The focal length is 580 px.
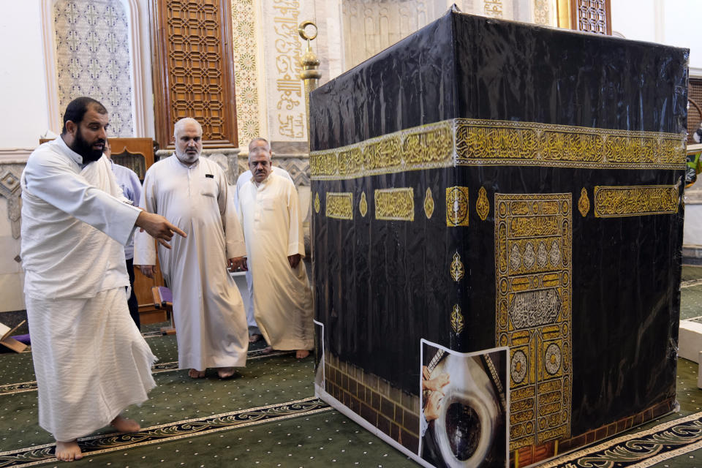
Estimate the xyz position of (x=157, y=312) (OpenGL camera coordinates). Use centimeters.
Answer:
(-168, -68, -505)

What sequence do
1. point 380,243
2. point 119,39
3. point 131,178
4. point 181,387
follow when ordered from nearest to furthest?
point 380,243
point 181,387
point 131,178
point 119,39

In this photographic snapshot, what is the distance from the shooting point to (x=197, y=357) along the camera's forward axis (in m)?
3.25

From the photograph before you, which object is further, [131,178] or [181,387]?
[131,178]

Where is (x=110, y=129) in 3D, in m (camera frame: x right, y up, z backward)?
(-2.34, 1.01, -5.63)

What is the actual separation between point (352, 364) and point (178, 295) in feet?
4.41

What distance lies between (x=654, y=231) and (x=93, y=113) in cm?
224

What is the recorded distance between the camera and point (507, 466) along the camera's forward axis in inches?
72.6

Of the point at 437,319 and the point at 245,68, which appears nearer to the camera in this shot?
the point at 437,319

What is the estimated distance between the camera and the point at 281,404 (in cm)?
273

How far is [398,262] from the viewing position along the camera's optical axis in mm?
2096

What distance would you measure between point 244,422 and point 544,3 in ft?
20.5

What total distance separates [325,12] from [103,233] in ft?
14.2

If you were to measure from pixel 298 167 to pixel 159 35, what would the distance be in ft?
5.80

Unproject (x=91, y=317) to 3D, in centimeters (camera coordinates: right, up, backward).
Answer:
(-104, -34, -233)

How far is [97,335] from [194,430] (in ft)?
1.85

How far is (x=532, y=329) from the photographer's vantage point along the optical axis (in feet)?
6.23

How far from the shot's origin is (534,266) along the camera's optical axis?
1.89 m

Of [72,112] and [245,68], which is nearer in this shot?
[72,112]

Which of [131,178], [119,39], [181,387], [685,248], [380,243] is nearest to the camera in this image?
[380,243]

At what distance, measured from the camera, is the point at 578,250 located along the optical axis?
200 centimetres

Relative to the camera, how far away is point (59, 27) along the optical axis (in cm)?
546

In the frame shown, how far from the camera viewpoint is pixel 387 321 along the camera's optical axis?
217cm
